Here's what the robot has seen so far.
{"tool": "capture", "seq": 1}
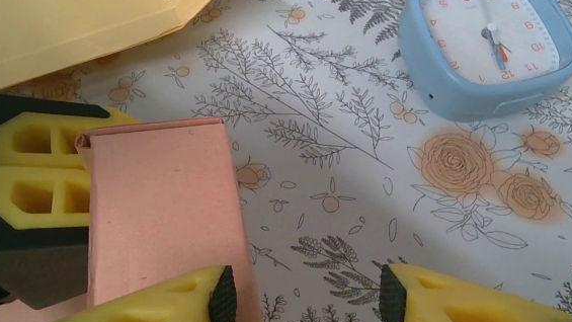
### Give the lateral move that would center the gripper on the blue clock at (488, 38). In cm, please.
Just about 11.1 cm to the right.

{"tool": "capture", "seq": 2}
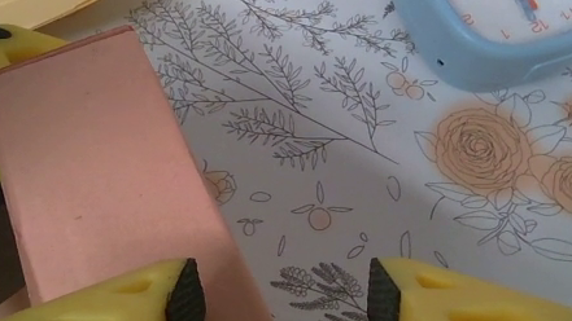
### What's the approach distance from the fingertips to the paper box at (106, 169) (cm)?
Around 2.2 cm forward.

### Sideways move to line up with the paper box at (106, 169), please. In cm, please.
Roughly 3.7 cm to the left for the paper box at (106, 169).

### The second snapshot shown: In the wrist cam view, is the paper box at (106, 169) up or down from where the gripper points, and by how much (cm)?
That's 1.0 cm up, gripper frame.

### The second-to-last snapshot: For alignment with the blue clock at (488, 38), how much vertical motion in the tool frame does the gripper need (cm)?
Move 2.4 cm up.

